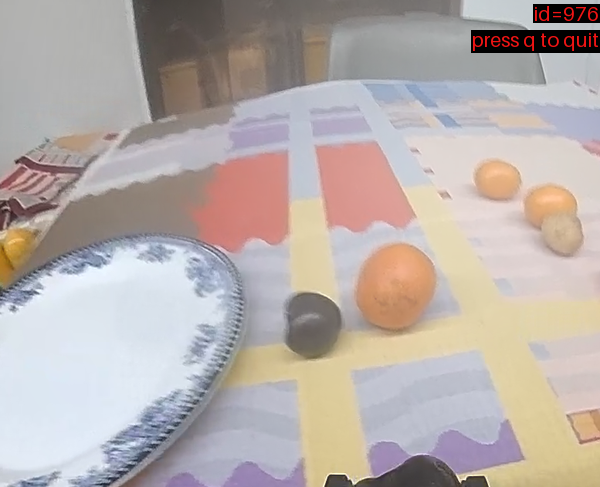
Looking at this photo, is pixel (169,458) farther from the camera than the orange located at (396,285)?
Nope.
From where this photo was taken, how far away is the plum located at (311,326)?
About 8.3 in.
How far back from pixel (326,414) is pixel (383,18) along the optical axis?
About 21.3 in.
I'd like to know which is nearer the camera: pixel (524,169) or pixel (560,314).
Pixel (560,314).
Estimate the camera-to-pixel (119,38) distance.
About 56.8 in.
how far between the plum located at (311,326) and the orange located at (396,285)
About 1.7 in.
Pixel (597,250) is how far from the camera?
About 10.6 in.
